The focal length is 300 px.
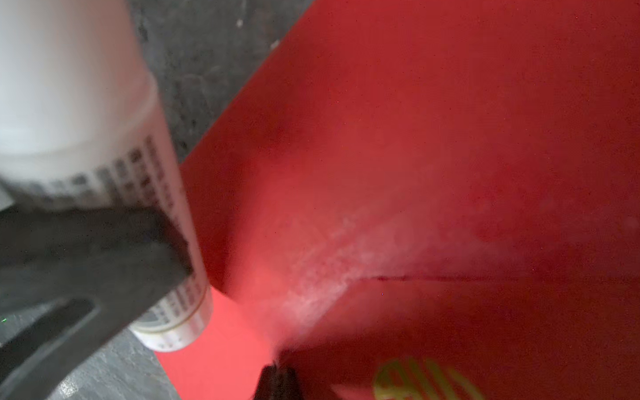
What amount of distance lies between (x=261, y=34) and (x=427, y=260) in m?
0.06

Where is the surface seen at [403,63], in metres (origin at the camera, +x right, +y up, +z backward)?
(0.015, 0.023, -0.058)

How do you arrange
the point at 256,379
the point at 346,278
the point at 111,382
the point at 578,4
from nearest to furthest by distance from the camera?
the point at 578,4 < the point at 346,278 < the point at 256,379 < the point at 111,382

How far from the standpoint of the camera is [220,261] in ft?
0.30

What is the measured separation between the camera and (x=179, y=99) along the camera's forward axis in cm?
8.4

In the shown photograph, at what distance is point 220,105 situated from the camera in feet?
0.26

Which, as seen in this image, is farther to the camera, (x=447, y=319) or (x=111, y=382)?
(x=111, y=382)

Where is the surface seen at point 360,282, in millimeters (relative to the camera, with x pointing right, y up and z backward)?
(9, -19, -73)

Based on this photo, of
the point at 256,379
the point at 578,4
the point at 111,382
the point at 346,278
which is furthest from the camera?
the point at 111,382

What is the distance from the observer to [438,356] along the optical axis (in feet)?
0.23

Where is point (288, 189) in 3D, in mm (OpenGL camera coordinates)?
(-9, 2, -75)

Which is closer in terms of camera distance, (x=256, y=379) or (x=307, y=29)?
(x=307, y=29)

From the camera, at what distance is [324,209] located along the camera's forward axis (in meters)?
0.07

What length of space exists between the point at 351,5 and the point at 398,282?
0.177 feet

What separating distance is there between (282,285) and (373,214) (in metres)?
0.03

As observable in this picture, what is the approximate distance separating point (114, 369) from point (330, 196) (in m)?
0.17

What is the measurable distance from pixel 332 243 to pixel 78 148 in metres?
0.05

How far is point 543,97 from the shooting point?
53mm

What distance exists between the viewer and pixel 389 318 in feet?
0.24

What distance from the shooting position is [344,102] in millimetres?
63

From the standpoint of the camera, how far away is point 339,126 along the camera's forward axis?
65 millimetres

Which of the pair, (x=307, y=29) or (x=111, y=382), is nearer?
(x=307, y=29)
